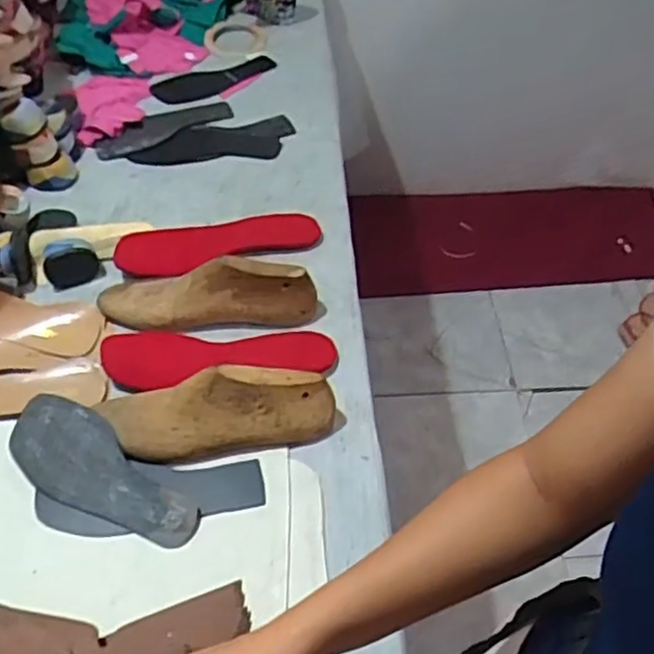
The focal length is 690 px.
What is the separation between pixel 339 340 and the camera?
0.74 m

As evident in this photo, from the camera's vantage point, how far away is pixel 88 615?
558 mm

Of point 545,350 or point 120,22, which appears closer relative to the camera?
point 120,22

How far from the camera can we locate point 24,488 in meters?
0.64

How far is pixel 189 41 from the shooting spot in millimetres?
1211

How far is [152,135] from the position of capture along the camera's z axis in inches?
40.36

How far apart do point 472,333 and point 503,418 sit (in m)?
0.28

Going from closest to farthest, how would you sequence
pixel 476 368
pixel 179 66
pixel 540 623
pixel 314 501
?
pixel 540 623
pixel 314 501
pixel 179 66
pixel 476 368

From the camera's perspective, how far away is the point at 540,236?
2033mm

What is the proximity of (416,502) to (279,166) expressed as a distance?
947 mm

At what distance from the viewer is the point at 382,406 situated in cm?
160.9

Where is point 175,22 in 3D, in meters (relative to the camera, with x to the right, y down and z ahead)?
(-0.266, -0.538, 1.216)

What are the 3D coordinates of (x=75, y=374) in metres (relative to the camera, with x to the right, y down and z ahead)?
(-0.265, 0.050, 0.721)

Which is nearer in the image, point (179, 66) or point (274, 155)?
point (274, 155)

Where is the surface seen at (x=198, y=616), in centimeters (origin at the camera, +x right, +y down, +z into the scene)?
(-10.4, 23.4, 55.3)

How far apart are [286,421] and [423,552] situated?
0.25 m

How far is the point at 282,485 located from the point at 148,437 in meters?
0.14

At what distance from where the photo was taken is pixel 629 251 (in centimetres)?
199.5

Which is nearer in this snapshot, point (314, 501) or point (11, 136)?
point (314, 501)

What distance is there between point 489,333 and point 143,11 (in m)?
1.13

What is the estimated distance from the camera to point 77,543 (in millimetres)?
609

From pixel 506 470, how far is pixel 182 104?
85.2 centimetres

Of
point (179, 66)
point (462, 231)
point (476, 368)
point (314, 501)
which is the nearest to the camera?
point (314, 501)
